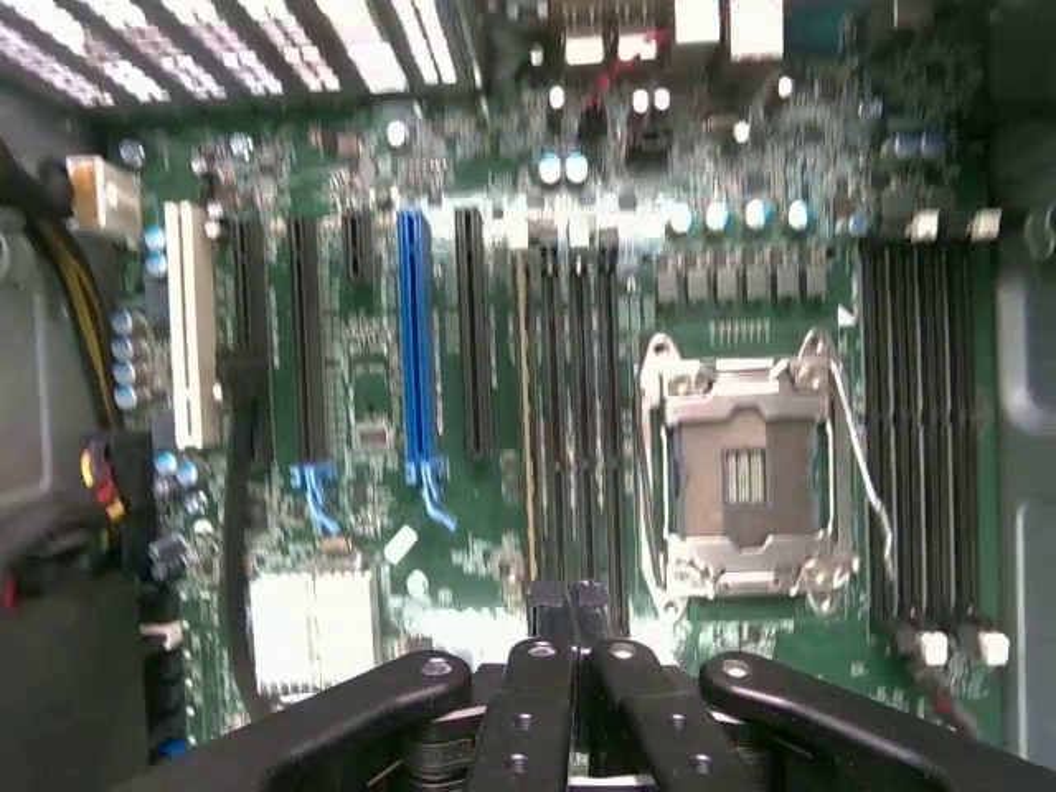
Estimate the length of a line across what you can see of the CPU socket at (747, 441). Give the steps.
True span ≈ 8.6 cm
Opposite edges: (746, 358), (749, 595)
Apparent span = √((749 - 746)² + (595 - 358)²) = 237 px
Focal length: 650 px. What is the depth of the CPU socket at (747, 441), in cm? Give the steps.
Depth = focal length · true span / apparent span = 650 · 8.6 / 237 = 23.6 cm
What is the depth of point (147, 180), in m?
0.243
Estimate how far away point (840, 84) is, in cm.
23.3
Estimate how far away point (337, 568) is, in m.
0.242
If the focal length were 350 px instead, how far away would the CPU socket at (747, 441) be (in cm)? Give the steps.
Depth = focal length · true span / apparent span = 350 · 8.6 / 237 = 12.7 cm
